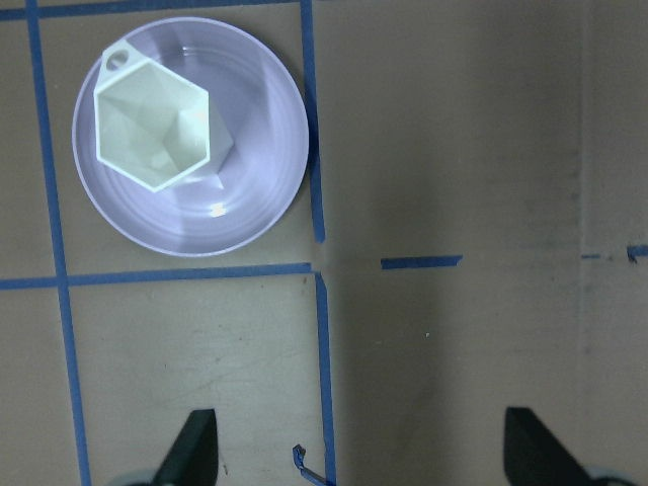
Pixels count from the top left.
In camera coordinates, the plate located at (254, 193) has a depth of 41.4 cm.
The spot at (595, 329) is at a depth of 43.4 cm.
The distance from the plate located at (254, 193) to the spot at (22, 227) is 21.9 cm.
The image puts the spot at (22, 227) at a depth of 43.0 cm.
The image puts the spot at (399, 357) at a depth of 44.0 cm.
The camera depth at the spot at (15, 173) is 42.4 cm.
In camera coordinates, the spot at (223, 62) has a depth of 39.9 cm.
